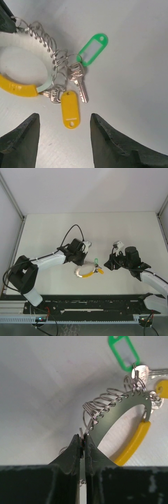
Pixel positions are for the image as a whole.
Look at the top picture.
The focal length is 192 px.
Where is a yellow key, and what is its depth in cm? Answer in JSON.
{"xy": [70, 110], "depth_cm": 24.2}
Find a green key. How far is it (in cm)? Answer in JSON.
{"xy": [93, 50], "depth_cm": 24.5}
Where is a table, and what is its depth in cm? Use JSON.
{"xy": [166, 78], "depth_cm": 21.0}
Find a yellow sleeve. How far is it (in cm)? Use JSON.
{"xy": [14, 89], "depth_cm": 27.1}
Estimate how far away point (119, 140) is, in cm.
9.1
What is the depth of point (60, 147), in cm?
24.4
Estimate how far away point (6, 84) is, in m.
0.278
